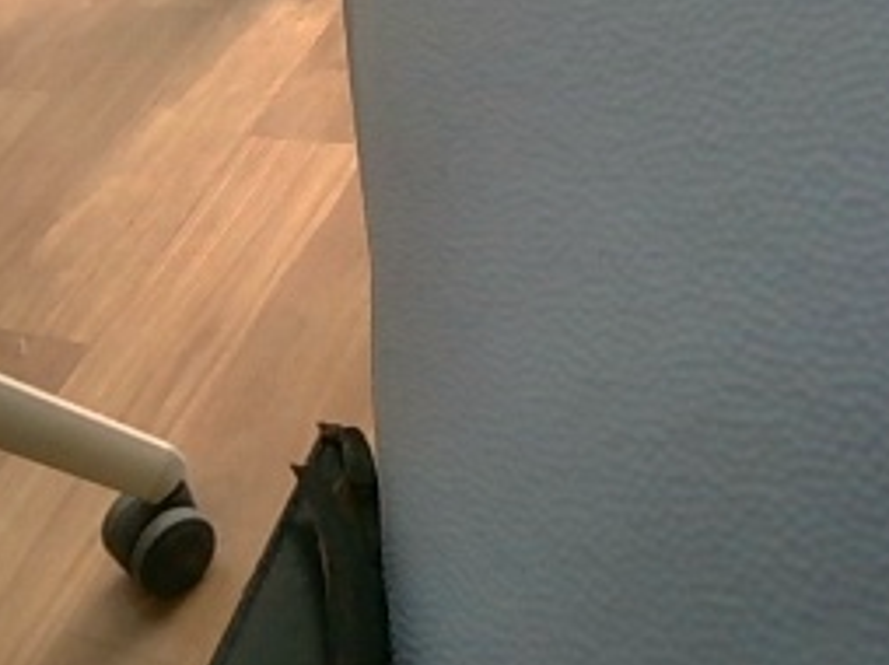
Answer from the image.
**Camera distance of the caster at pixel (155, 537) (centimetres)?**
73.2 centimetres.

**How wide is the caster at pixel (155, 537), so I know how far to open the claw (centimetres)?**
4.9 centimetres.

